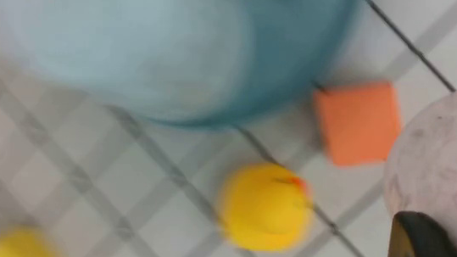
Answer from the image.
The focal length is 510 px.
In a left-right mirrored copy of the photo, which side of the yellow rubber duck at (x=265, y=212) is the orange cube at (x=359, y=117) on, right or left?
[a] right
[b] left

[b]

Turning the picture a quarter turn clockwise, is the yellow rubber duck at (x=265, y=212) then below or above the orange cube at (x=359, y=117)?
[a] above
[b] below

[a]

